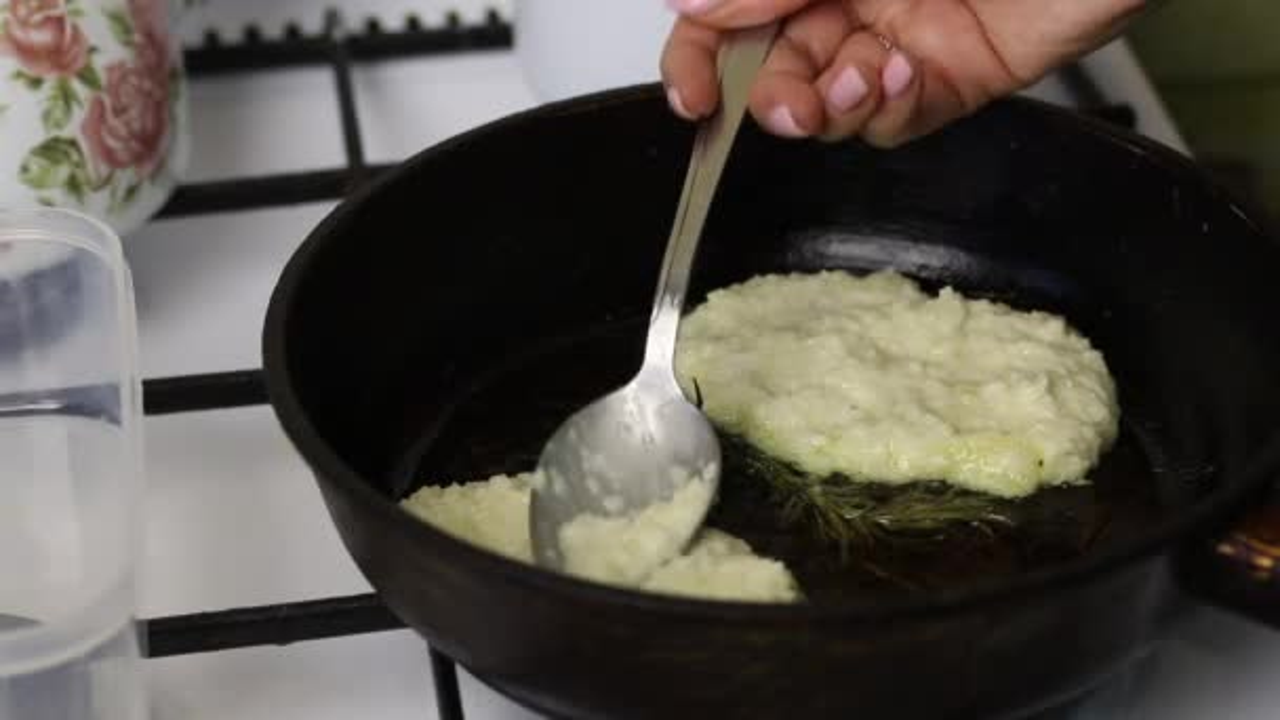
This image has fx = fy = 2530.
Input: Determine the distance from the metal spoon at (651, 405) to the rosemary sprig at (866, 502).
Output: 5.8 cm
